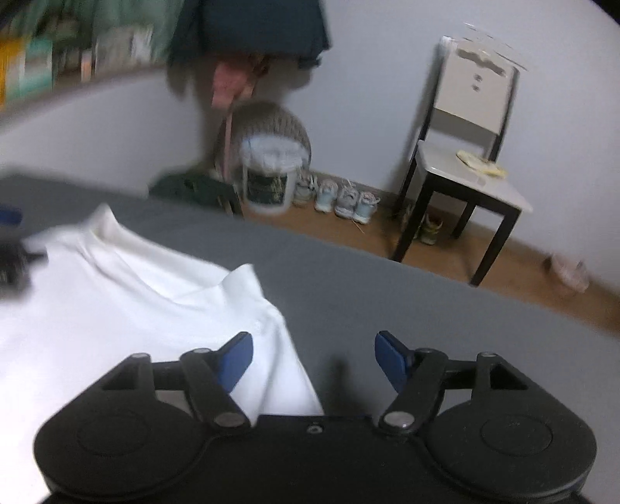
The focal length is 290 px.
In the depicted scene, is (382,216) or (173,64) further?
(382,216)

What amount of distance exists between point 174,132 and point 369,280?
1095mm

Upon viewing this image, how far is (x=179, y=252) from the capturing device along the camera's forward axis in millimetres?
304

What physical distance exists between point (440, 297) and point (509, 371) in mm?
243

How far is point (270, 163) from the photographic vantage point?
3.510 feet

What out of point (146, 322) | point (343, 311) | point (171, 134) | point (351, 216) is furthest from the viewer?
point (351, 216)

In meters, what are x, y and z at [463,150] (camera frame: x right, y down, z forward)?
(0.690, -0.546, 1.140)

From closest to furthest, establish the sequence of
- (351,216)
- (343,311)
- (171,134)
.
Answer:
(343,311)
(171,134)
(351,216)

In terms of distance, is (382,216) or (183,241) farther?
(382,216)

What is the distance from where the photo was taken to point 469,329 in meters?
0.272

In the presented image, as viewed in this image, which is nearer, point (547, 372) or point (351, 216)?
point (547, 372)

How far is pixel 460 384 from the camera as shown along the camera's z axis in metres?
0.084

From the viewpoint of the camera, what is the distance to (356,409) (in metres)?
0.200

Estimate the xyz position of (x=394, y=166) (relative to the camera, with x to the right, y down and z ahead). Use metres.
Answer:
(0.394, -0.503, 1.342)

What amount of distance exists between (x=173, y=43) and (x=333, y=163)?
966 millimetres

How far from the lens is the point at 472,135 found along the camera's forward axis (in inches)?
42.73

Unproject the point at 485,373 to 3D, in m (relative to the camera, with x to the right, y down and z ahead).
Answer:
(0.052, 0.032, 0.073)

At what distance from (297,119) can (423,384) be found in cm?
144.5

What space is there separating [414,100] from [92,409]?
4.653 feet

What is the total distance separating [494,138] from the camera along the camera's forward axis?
3.453 ft

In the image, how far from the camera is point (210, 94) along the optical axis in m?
1.109

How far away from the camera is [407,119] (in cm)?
117.7

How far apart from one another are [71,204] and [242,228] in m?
0.312
